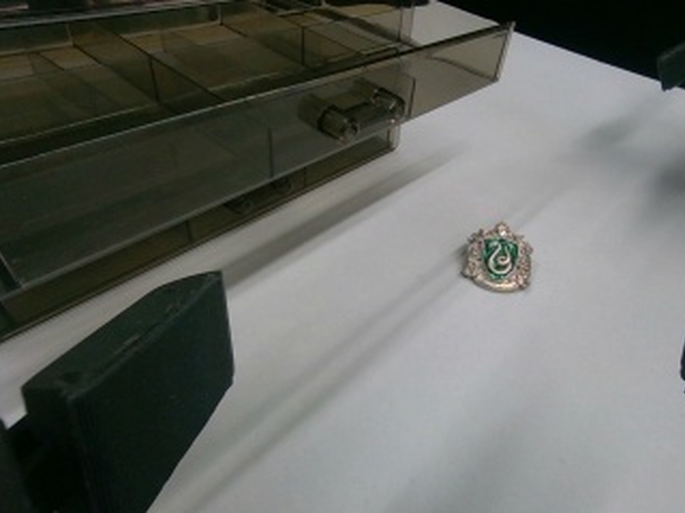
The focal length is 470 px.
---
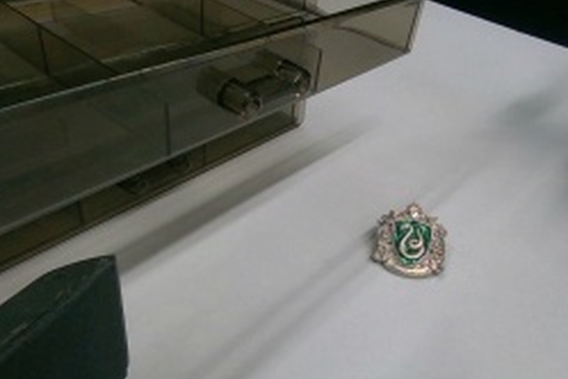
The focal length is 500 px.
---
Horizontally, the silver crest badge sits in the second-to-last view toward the right.
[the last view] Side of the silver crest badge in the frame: right.
